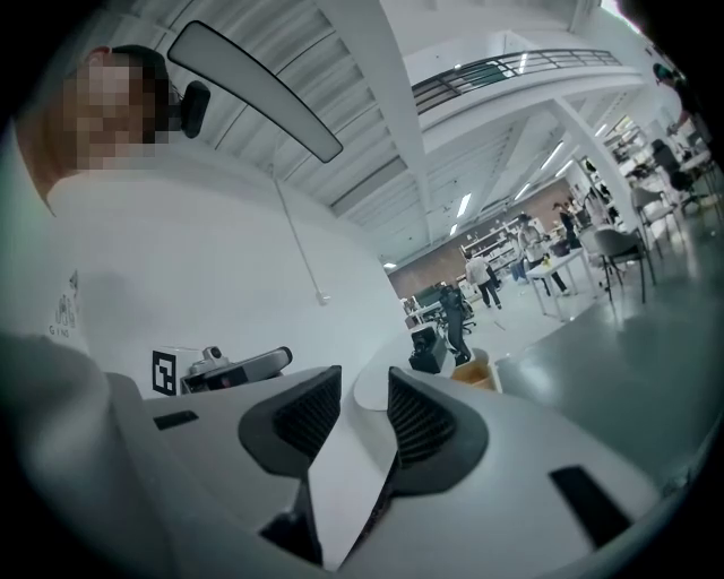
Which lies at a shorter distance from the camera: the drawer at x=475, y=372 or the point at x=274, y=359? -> The point at x=274, y=359
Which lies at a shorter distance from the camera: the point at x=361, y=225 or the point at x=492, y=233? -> The point at x=361, y=225
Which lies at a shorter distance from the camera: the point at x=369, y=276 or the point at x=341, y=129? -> The point at x=341, y=129
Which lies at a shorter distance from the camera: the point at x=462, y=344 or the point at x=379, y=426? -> The point at x=379, y=426
